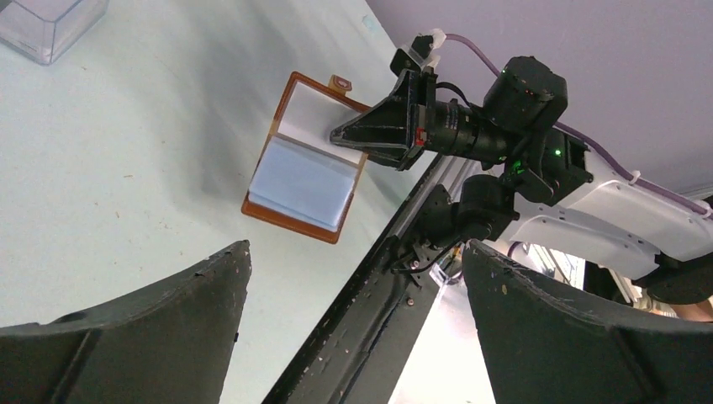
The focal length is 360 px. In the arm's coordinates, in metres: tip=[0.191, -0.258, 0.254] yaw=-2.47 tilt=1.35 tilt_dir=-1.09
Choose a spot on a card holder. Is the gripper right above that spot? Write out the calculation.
Card holder: pixel (308, 170)
Going straight down, the gripper lands at: (178, 309)
Error right in the picture ≈ 0.073 m
Error up in the picture ≈ 0.131 m
Picture right, in the arm's axes = (cos(yaw), sin(yaw)) = (cos(-2.47), sin(-2.47)) = (-0.783, -0.622)
Picture up, in the arm's axes = (-sin(yaw), cos(yaw)) = (0.622, -0.783)
Move = error right × picture right + error up × picture up = 0.073 × (-0.783, -0.622) + 0.131 × (0.622, -0.783) = (0.024, -0.148) m
New position = tip + move = (0.191, -0.258) + (0.024, -0.148) = (0.215, -0.406) m
Length of the move = √(0.024² + (-0.148)²) = 0.150 m
Lined up (within 0.02 m)? 0.150 ≥ 0.02, so no
